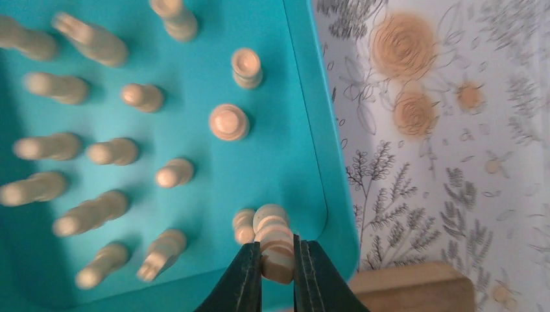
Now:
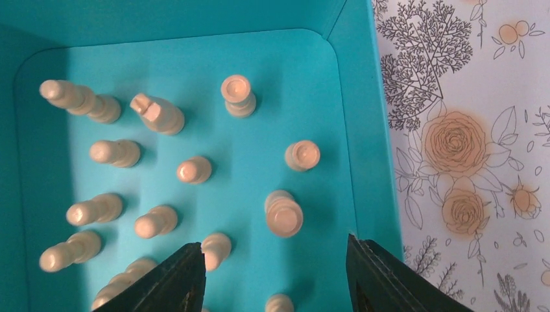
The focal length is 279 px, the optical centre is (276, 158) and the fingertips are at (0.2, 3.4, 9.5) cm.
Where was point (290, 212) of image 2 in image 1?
[230, 113]
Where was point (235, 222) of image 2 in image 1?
[194, 146]
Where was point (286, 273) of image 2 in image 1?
[249, 189]
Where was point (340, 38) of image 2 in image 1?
out of view
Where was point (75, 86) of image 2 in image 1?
out of view
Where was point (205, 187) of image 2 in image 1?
[159, 116]
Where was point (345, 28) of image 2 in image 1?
out of view
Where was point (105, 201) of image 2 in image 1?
[59, 139]
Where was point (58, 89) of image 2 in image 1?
out of view
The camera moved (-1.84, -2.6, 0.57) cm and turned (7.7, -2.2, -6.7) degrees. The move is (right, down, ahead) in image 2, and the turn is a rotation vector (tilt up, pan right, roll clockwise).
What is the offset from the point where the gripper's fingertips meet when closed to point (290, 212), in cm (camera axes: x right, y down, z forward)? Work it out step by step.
Match in image 1: (230, 113)
Lens distortion: small
With the camera's turn undone = (230, 113) rotated by (-7.7, 2.2, 6.7) degrees = (245, 147)
Disparity in y = 147 - 212 = -65 px
Pixels from centre = 147 - 158 = -11 px
Depth = (focal length * move down - pixels from centre * move ahead) / disparity = (279 * (-2.6) - (-11) * 0.57) / (-65) = (-725.4 - (-6.27)) / (-65) = -719.13 / (-65) = 11.1 cm
Right of the camera = (x - centre x) * depth / focal length = (290 - 276) * 11.1 / 279 = 0.6 cm
Down from the camera = (y - centre y) * depth / focal length = (212 - 158) * 11.1 / 279 = 2.1 cm
From the fingertips = (right, down, depth) - fingertips = (0.6, 2.1, 11.1) - (0.2, 3.4, 9.5) = (0.4, -1.3, 1.6) cm
Between the fingers? no
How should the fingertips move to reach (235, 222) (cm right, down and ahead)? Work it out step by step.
Match in image 1: (194, 146)
Lens distortion: small
With the camera's turn undone = (194, 146) rotated by (-7.7, 2.2, 6.7) degrees = (205, 175)
Disparity in y = 175 - 222 = -47 px
Pixels from centre = 175 - 158 = 17 px
Depth = (focal length * move down - pixels from centre * move ahead) / disparity = (279 * (-2.6) - 17 * 0.57) / (-47) = (-725.4 - 9.69) / (-47) = -735.09 / (-47) = 15.6 cm
Right of the camera = (x - centre x) * depth / focal length = (235 - 276) * 15.6 / 279 = -2.3 cm
Down from the camera = (y - centre y) * depth / focal length = (222 - 158) * 15.6 / 279 = 3.6 cm
From the fingertips = (right, down, depth) - fingertips = (-2.3, 3.6, 15.6) - (0.2, 3.4, 9.5) = (-2.5, 0.2, 6.1) cm
Between the fingers? no
